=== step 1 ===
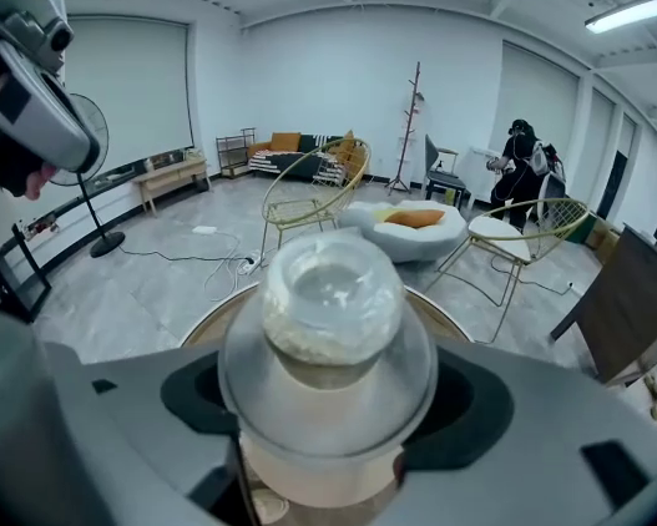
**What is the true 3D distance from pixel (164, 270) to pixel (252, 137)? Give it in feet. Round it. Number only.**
10

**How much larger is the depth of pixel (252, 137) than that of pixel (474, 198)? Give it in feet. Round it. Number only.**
3

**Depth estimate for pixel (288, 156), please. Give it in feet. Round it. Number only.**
8

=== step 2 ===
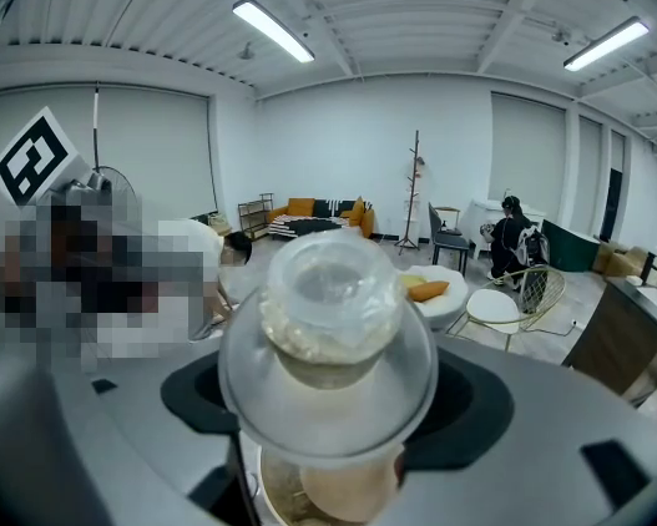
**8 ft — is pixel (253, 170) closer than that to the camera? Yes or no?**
No.

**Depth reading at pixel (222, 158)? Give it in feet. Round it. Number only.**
8

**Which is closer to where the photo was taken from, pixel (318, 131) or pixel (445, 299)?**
pixel (445, 299)

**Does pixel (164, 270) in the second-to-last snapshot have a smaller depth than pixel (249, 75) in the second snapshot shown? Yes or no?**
Yes.

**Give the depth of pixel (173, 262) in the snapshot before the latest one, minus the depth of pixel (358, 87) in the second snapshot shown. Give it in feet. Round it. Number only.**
-3

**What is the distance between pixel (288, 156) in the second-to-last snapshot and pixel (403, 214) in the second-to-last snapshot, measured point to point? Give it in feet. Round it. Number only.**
7

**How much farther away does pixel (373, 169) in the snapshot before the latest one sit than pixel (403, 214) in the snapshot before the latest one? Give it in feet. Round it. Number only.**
5

